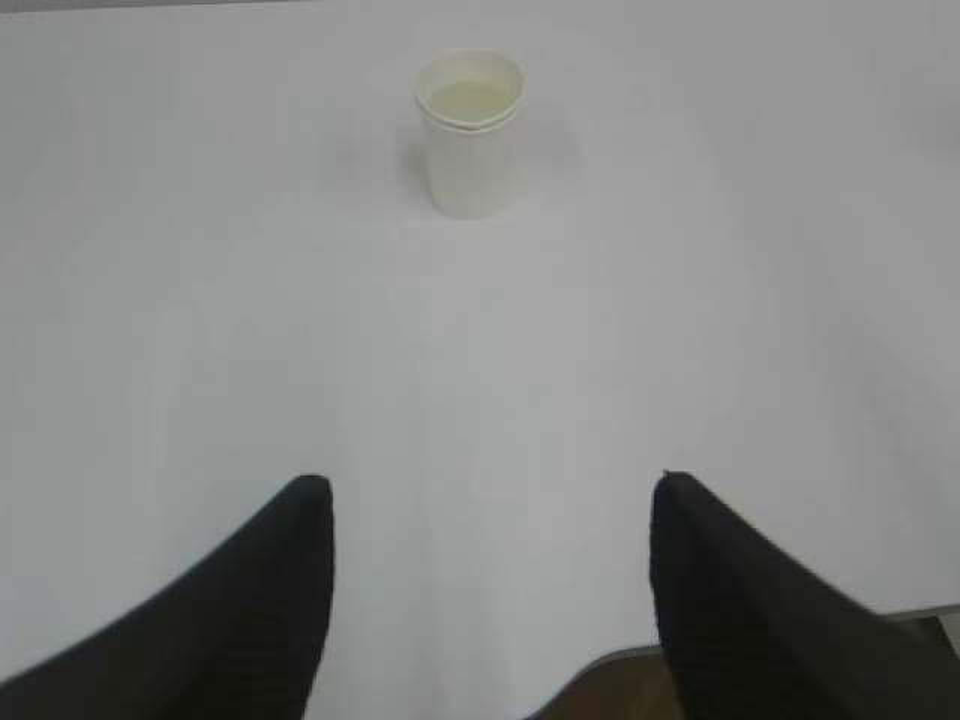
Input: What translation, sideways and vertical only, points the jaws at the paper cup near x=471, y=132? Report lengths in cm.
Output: Left by 0.9 cm; up by 2.9 cm.
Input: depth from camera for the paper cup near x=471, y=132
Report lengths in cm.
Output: ~42.5 cm.
